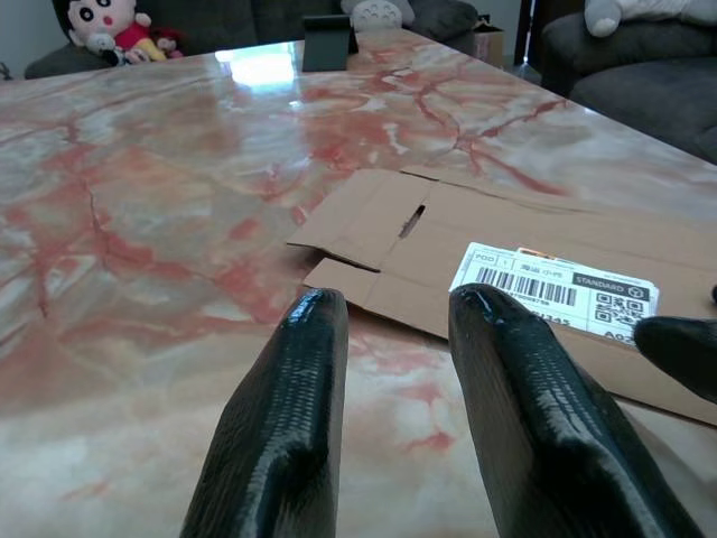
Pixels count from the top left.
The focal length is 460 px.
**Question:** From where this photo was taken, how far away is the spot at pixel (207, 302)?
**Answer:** 25.5 centimeters

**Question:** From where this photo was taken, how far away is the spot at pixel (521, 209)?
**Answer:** 29.4 centimeters

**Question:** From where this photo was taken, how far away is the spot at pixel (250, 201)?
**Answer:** 34.2 centimeters

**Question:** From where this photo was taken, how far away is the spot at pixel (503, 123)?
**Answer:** 43.3 centimeters

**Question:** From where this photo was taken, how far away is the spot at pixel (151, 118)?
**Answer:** 52.6 centimeters

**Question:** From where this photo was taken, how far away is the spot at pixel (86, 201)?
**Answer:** 36.8 centimeters

